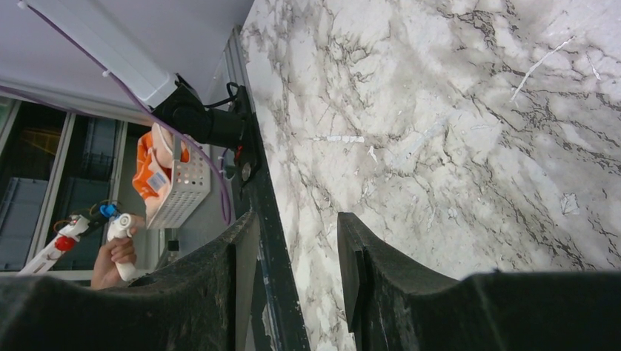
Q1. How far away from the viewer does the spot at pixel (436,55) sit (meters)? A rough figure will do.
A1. 0.25 meters

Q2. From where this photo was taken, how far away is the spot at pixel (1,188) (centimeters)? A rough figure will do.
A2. 191 centimeters

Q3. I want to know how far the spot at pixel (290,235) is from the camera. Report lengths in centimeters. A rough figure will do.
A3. 40 centimeters

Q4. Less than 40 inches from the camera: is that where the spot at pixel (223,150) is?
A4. yes

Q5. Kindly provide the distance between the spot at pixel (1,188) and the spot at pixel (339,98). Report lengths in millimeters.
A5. 2440 millimeters

